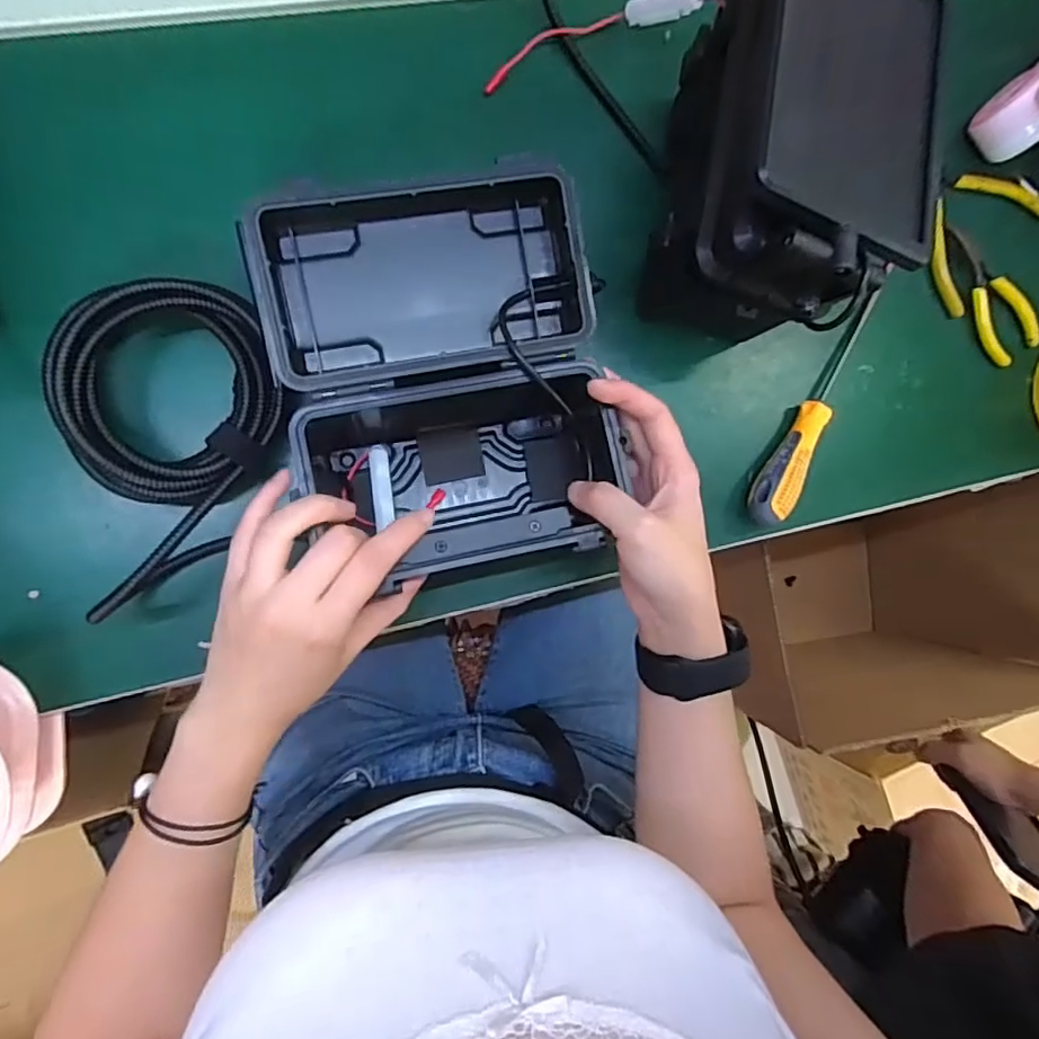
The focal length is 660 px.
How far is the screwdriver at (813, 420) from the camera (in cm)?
46.7
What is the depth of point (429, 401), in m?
0.351
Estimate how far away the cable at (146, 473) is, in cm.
36.8
